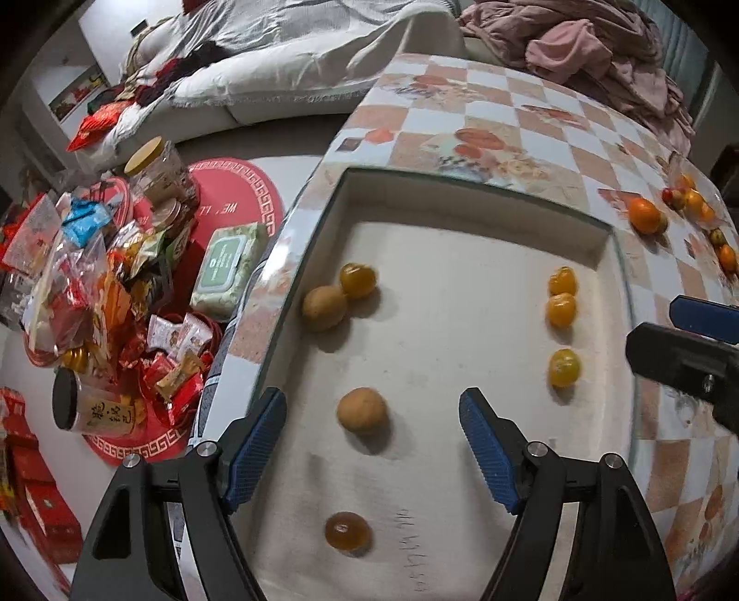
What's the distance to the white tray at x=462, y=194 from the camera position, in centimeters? 18.1 centimeters
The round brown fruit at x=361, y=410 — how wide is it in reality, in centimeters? 2.5 centimeters
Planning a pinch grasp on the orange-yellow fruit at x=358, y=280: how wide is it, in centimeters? 2.3 centimeters
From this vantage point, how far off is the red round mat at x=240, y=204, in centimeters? 50.7 centimeters
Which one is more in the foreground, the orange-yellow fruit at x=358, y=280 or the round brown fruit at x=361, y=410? the round brown fruit
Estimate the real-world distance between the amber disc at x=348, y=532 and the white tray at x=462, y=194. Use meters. 0.216 meters
